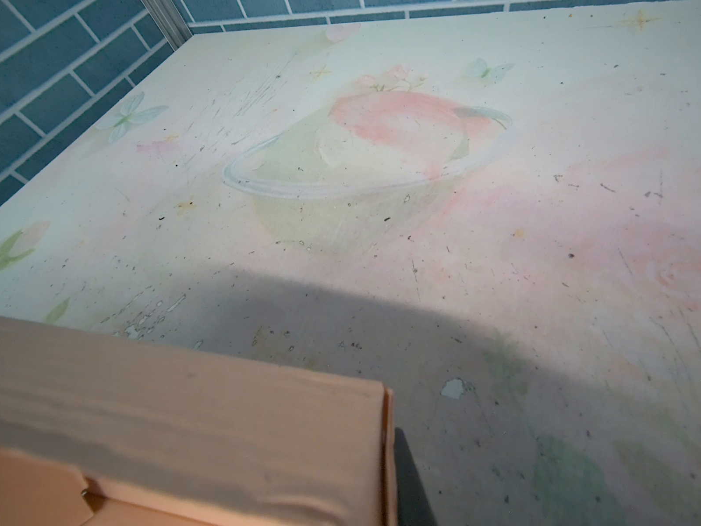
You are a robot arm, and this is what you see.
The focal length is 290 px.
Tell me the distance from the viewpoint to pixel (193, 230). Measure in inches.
approx. 11.4 inches
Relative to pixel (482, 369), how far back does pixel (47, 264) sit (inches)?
approx. 6.5 inches
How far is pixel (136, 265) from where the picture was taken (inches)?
approx. 11.2 inches
